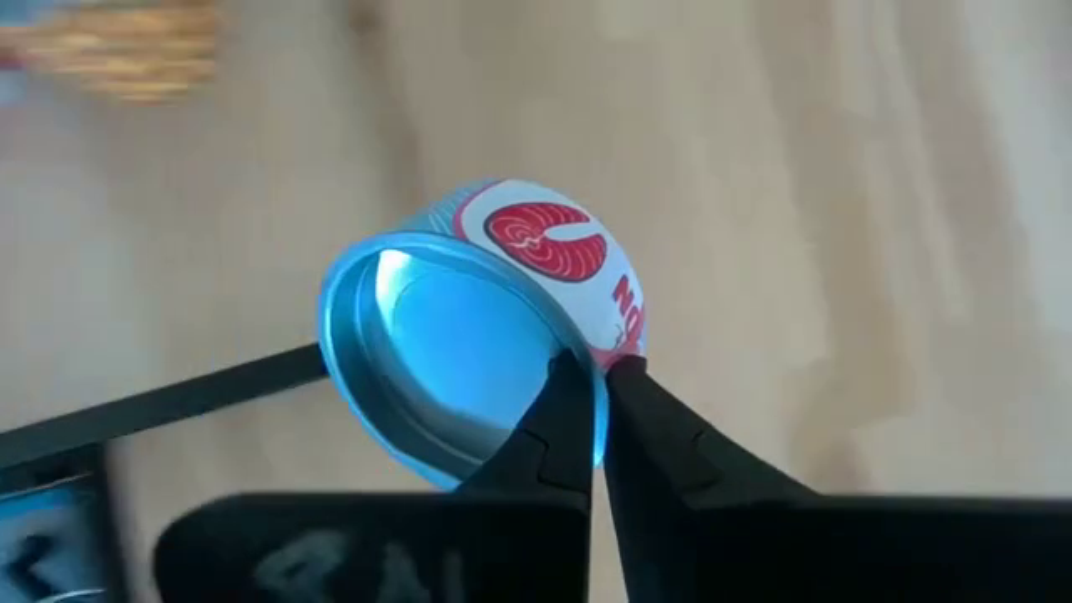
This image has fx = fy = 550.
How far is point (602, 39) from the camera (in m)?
0.366
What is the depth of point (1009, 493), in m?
0.349
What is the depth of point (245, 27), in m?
0.237
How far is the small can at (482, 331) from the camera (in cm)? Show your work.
Actual span ≈ 7.2 cm
Edge pixels: (326, 358), (643, 304)
Span in pixels = √((643 - 326)² + (358 - 304)²) = 322 px
Distance = focal length · actual span / span in pixels = 550 · 7.2 / 322 = 12.3 cm
